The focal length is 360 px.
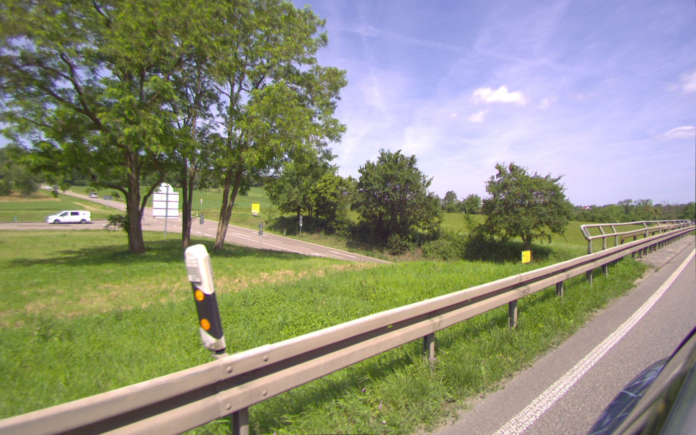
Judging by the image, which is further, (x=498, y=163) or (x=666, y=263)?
(x=498, y=163)

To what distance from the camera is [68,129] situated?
1371 centimetres

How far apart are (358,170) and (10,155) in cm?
3205

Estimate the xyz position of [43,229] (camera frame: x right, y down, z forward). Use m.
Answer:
(-38.86, 2.01, 46.59)

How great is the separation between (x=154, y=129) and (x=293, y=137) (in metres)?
5.74

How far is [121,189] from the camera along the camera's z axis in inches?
725

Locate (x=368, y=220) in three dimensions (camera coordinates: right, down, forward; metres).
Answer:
(3.28, 0.88, 46.57)

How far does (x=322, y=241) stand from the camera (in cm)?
5120

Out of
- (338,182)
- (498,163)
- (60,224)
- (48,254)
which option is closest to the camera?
(48,254)

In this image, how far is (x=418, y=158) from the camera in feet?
141

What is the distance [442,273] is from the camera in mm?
8688

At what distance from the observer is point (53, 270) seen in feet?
40.6

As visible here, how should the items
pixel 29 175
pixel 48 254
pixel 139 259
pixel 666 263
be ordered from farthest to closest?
pixel 48 254, pixel 29 175, pixel 139 259, pixel 666 263

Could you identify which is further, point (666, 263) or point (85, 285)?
point (666, 263)

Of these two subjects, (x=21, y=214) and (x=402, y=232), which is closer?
(x=402, y=232)

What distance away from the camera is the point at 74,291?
8839mm

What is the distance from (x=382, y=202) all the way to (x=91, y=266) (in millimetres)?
31893

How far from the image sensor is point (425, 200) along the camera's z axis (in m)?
40.5

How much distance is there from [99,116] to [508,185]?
31.8 m

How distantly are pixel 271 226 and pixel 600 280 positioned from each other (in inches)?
2248

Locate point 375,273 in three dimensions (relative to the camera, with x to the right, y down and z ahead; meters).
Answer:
(0.90, 1.65, 10.25)

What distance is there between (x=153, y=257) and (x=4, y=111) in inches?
320

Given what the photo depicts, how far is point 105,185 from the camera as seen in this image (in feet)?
60.3
